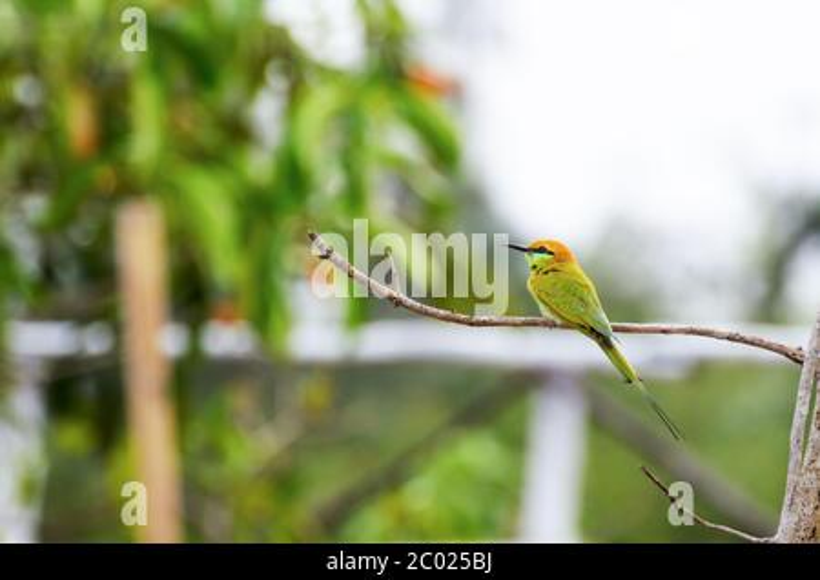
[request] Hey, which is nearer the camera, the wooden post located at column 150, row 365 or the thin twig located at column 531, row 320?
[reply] That's the thin twig.
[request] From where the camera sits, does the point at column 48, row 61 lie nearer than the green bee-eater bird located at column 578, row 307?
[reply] No.
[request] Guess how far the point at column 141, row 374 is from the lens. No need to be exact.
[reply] Looks like 381 centimeters.
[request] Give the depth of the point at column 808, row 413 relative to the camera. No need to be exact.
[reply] Approximately 148 centimeters.
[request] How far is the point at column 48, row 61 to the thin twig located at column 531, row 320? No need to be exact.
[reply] I get 294 centimeters.
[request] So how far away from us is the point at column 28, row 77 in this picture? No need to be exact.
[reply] Roughly 440 centimeters from the viewpoint.
